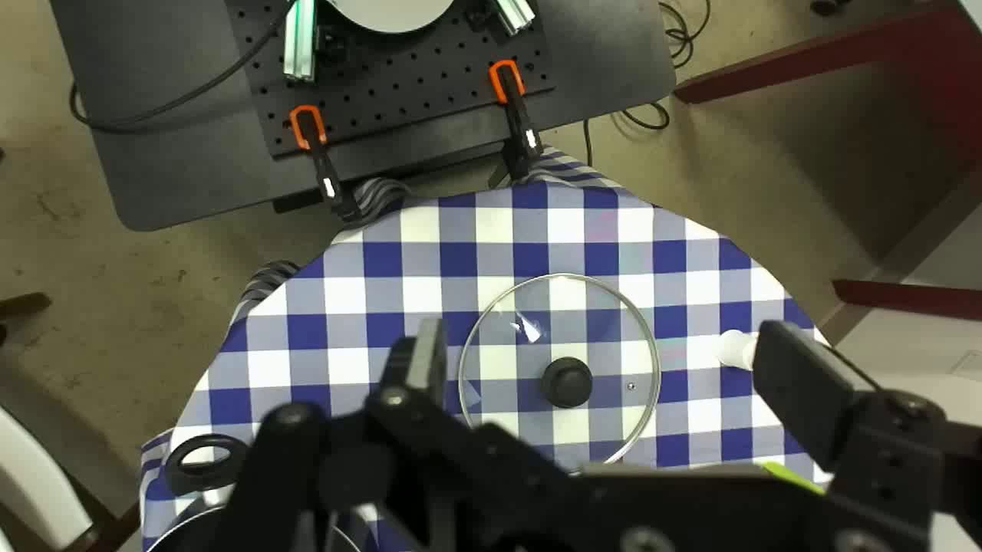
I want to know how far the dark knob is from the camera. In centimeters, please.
Approx. 62.9 cm.

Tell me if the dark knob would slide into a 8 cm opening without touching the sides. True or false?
True.

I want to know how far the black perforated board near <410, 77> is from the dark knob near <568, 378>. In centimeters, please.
Approx. 36.4 cm.

